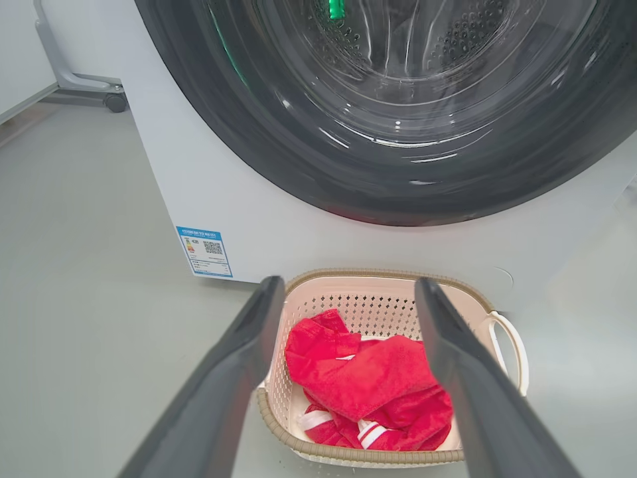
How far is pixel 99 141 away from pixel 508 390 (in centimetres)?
104.0

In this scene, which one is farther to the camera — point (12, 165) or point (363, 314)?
point (12, 165)

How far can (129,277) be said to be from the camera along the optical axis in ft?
1.918

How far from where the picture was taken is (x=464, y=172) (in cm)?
32.0

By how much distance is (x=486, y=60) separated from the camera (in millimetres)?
292

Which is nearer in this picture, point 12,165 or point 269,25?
point 269,25

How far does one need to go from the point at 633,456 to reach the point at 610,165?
1.334ft

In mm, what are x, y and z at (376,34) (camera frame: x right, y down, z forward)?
(56, -199, 306)

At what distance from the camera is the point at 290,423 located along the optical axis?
38.6 cm

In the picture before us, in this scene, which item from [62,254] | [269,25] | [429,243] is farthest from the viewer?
[62,254]

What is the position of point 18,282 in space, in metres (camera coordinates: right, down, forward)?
(-0.492, 0.071, 0.571)

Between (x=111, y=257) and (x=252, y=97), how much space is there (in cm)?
45.6

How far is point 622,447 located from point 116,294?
2.597 ft

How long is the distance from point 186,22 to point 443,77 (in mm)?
240

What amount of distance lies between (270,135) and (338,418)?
1.031 feet

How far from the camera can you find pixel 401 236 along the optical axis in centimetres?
42.5

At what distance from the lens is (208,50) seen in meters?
0.290

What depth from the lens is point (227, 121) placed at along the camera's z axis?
32.5cm

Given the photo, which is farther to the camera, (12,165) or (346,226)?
(12,165)

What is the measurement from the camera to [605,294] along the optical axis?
1.921 ft

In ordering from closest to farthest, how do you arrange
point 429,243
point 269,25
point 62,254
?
point 269,25
point 429,243
point 62,254

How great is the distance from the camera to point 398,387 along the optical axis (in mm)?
349

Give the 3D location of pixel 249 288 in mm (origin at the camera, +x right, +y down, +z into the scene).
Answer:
(-116, 86, 572)
